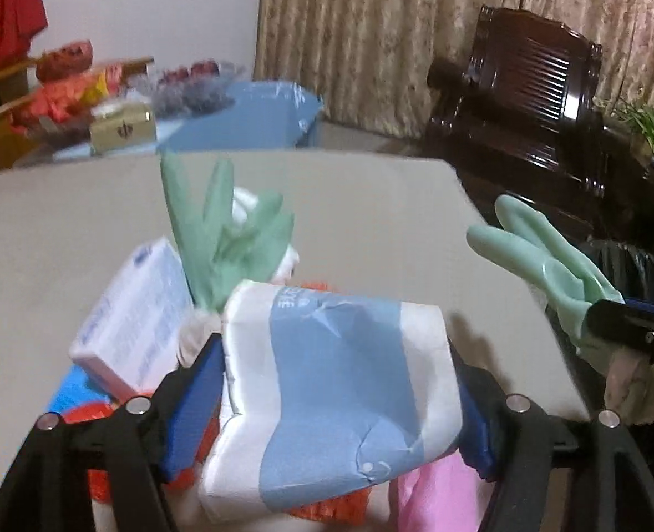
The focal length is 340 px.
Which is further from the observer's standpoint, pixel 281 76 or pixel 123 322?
pixel 281 76

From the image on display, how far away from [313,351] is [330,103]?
7.628 ft

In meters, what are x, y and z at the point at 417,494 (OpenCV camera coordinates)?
(0.046, 0.118, 0.141)

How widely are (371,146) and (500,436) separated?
1981mm

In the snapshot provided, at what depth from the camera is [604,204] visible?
1.284 meters

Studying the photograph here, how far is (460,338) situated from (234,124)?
0.551 m

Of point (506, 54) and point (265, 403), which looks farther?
point (506, 54)

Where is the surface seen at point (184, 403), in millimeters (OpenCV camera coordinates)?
(-38, 38, 81)

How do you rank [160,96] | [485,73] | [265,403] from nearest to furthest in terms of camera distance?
[265,403] < [160,96] < [485,73]

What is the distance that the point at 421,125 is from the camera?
1964 millimetres

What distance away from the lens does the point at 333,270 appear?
29.8 cm

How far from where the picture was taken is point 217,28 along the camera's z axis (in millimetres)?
1735

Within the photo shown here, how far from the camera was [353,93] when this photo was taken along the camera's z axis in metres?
2.036

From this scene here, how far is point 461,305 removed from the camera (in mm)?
276

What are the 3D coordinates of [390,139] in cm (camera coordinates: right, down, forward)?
(40.6, -79.6, 202.5)

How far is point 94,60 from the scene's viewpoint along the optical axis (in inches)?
45.83

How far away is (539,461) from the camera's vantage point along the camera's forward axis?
5.3 centimetres

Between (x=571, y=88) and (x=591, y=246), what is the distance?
1523 mm

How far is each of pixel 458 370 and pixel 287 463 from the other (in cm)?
5.6

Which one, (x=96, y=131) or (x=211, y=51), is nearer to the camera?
(x=96, y=131)

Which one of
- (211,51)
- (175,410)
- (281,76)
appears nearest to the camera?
(175,410)

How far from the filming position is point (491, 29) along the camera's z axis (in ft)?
4.160

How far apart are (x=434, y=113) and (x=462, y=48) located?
2.539 feet
